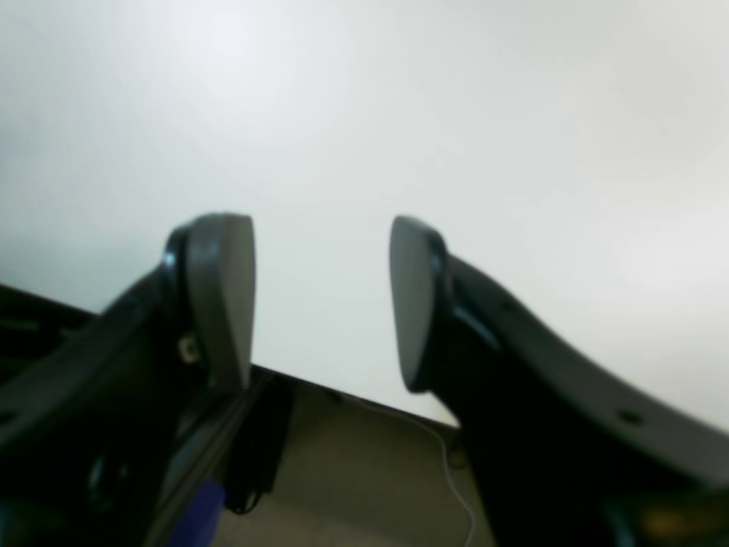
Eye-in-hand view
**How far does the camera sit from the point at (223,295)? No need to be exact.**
0.08 m

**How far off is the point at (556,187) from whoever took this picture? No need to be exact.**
0.21 m

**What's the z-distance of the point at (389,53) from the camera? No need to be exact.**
0.20 m

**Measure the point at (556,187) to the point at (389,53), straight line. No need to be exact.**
0.10 m

